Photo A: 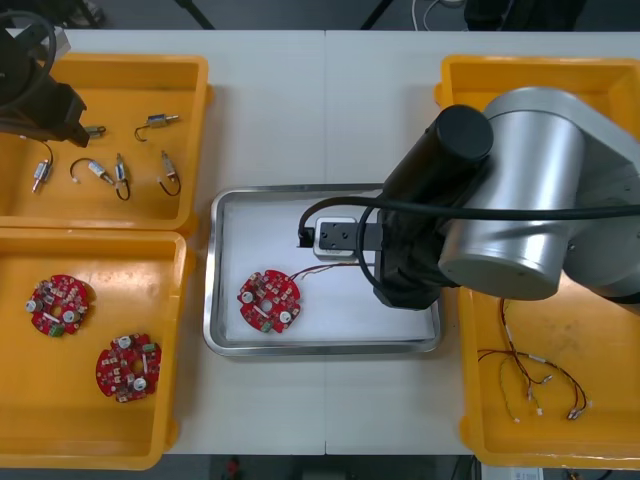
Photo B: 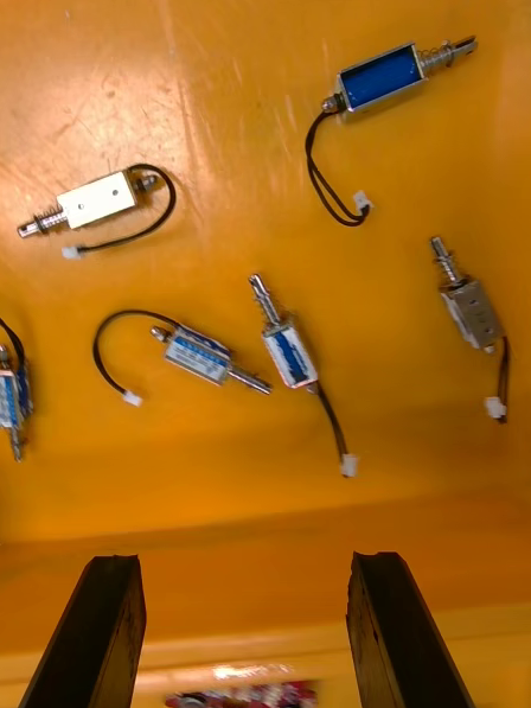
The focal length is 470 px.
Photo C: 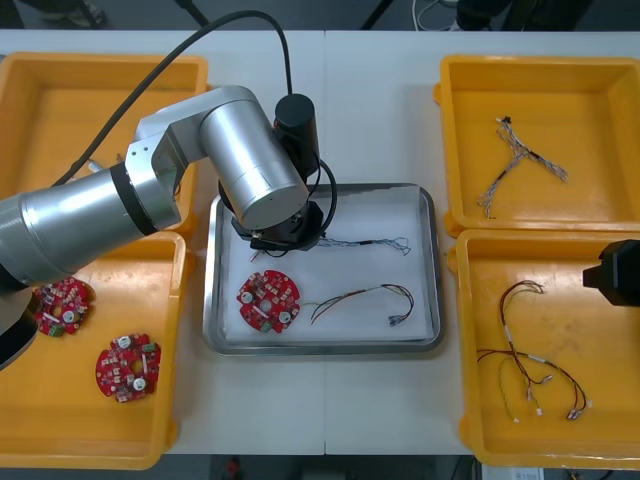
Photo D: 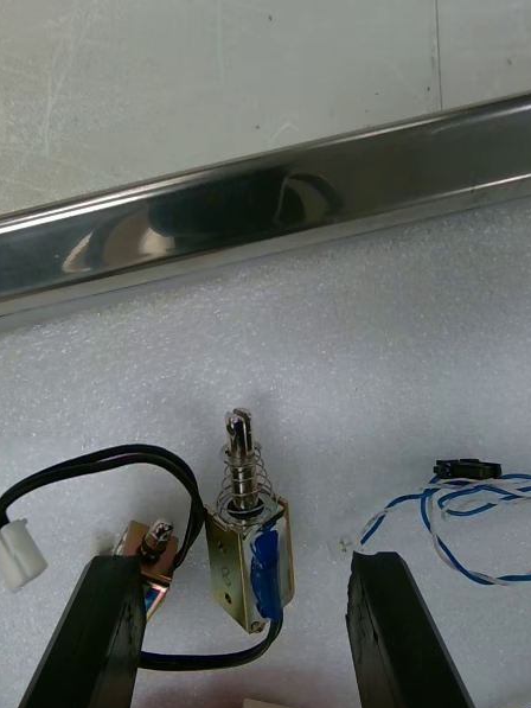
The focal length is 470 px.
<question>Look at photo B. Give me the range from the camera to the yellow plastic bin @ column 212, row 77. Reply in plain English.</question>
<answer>18.1 cm.</answer>
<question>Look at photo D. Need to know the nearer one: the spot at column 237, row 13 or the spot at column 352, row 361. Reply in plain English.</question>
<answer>The spot at column 237, row 13, I think.</answer>
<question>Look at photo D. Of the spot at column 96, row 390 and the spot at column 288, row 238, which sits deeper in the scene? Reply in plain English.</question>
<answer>The spot at column 96, row 390 sits farther back.</answer>
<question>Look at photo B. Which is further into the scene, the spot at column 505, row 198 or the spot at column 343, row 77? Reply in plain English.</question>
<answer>The more distant is the spot at column 505, row 198.</answer>
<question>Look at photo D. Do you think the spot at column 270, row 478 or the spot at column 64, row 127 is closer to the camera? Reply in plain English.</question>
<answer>Should be the spot at column 64, row 127.</answer>
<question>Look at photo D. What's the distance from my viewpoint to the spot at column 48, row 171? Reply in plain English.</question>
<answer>Approximately 9.2 cm.</answer>
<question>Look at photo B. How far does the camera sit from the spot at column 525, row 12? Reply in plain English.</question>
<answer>The depth is 17.5 cm.</answer>
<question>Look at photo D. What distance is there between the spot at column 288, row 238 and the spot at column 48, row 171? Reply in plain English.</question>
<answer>Somewhere around 5.5 cm.</answer>
